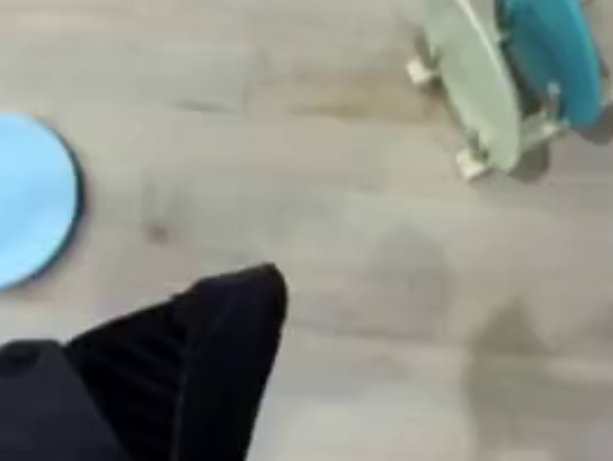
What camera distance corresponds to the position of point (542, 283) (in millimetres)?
494

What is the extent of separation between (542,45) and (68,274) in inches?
12.84

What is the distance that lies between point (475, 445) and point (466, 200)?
0.147 metres

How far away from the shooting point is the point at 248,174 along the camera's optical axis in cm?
55.1

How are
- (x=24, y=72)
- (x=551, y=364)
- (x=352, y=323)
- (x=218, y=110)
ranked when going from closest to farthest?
1. (x=551, y=364)
2. (x=352, y=323)
3. (x=218, y=110)
4. (x=24, y=72)

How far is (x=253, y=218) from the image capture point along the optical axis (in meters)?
0.546

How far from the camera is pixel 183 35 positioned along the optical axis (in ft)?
1.896

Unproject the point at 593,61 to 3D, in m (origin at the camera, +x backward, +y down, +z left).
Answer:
(-0.401, -0.084, -0.141)

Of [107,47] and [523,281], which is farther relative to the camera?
[107,47]

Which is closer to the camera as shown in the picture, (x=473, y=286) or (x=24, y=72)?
(x=473, y=286)

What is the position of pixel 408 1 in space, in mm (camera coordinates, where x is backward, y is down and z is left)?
(-544, -148, -66)

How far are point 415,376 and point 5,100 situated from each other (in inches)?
12.77

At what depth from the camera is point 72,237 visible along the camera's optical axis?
573mm

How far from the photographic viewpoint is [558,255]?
49.4 cm

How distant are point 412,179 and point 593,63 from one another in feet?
0.502

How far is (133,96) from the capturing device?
0.580 m

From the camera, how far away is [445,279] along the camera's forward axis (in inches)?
20.06

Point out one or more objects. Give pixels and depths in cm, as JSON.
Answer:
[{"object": "rack", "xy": [507, 140], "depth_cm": 44.2}]
